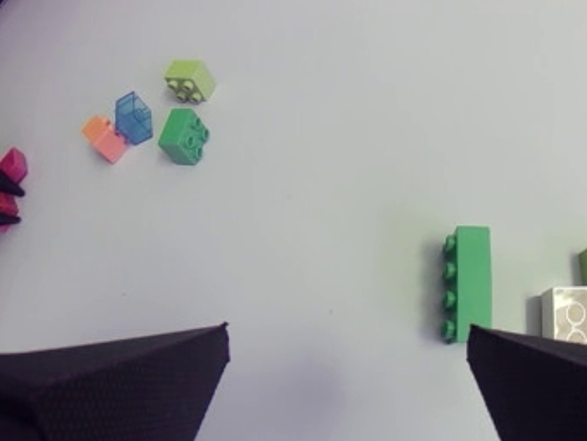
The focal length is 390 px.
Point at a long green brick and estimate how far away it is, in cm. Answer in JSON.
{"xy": [467, 283], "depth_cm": 19.7}
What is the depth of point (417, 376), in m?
0.21
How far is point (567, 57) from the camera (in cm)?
27.8
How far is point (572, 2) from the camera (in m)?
0.30
